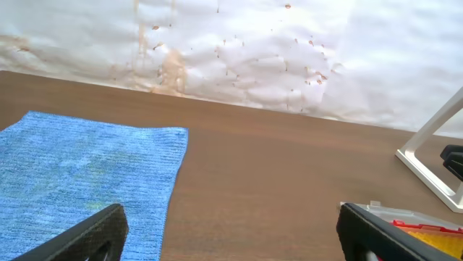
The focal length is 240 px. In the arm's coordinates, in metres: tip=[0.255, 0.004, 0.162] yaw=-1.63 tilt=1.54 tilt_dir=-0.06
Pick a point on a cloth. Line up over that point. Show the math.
Cloth: at (81, 165)
Where the gripper would land: below the image
Gap right in the image ~ -0.202 m
Gap up in the image ~ 0.194 m
Image right, in the arm's axes = (cos(yaw), sin(yaw)) = (cos(-1.63), sin(-1.63)) = (-0.059, -0.998)
Image up, in the arm's axes = (-sin(yaw), cos(yaw)) = (0.998, -0.059)
Move = gap right * image right + gap up * image up = -0.202 * (-0.059, -0.998) + 0.194 * (0.998, -0.059) = (0.206, 0.190) m
Goal = tip + move = (0.255, 0.004) + (0.206, 0.190) = (0.461, 0.194) m
Distance to move = sqrt(0.206**2 + 0.190**2) = 0.280 m
Already lined up (within 0.02 m)? 0.280 >= 0.02, so no
